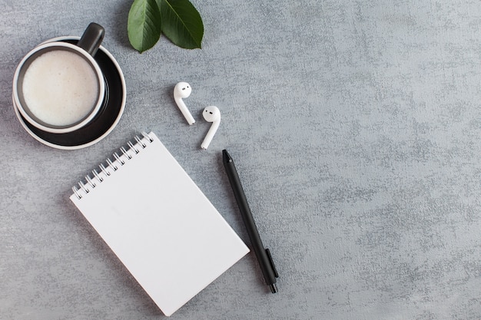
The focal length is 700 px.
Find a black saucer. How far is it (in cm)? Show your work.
Pixel: (99, 120)
Opposite edges: (57, 147), (121, 72)
Size in pixels = √((121 − 57)² + (147 − 72)²) = 99 px
Real size ≈ 9.1 cm
Distance from the camera = focal length × real size ÷ size in pixels = 700 × 9.1 ÷ 99 = 64.3 cm
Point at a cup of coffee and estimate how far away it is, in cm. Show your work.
Pixel: (61, 84)
Opposite edges: (32, 124), (101, 27)
Size in pixels = √((101 − 32)² + (124 − 27)²) = 119 px
Real size ≈ 10.3 cm
Distance from the camera = focal length × real size ÷ size in pixels = 700 × 10.3 ÷ 119 = 60.6 cm
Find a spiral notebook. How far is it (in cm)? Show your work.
Pixel: (157, 222)
Opposite edges: (107, 160), (208, 284)
Size in pixels = √((208 − 107)² + (284 − 160)²) = 160 px
Real size ≈ 15.0 cm
Distance from the camera = focal length × real size ÷ size in pixels = 700 × 15.0 ÷ 160 = 65.6 cm
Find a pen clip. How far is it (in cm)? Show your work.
Pixel: (272, 263)
Opposite edges: (267, 249), (277, 277)
Size in pixels = √((277 − 267)² + (277 − 249)²) = 30 px
Real size ≈ 2.9 cm
Distance from the camera = focal length × real size ÷ size in pixels = 700 × 2.9 ÷ 30 = 67.7 cm
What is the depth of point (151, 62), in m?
0.66
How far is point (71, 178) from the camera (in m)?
0.66
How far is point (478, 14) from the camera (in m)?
0.68
